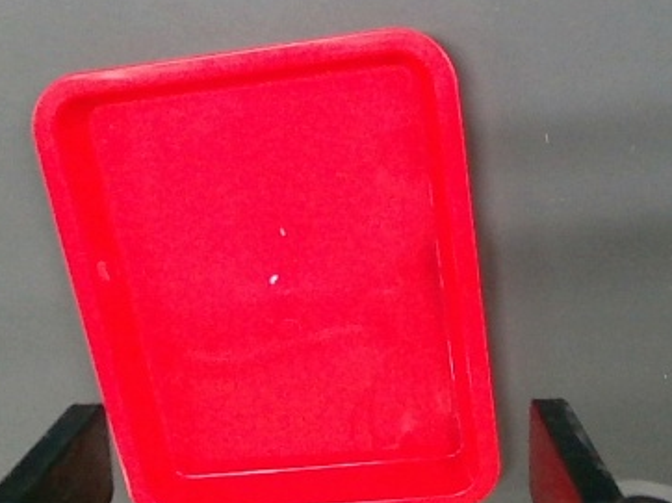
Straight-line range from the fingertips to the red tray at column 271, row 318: 34.2 cm.
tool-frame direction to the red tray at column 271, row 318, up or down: Down.
